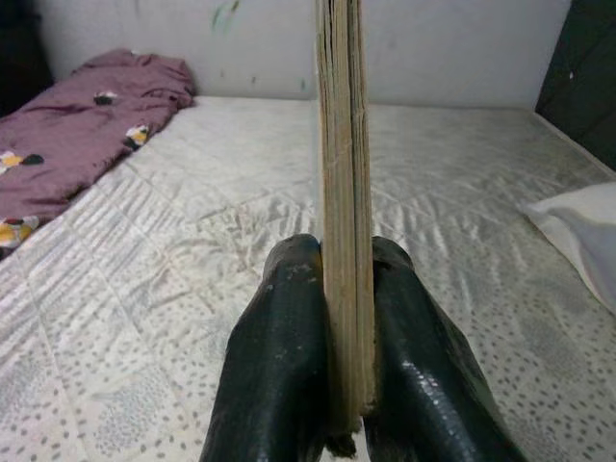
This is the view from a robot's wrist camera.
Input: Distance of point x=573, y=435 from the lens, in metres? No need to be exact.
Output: ~0.42 metres
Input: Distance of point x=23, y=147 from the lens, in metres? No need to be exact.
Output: ~0.98 metres
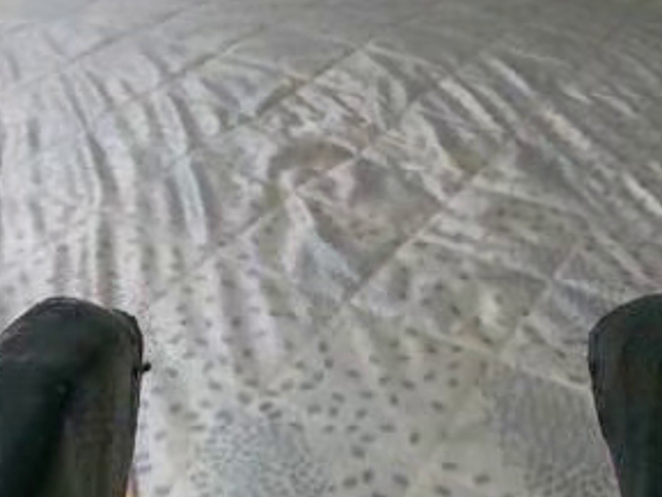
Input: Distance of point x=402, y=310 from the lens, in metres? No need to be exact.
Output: ~0.56 metres
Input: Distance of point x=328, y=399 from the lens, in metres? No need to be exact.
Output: ~0.49 metres
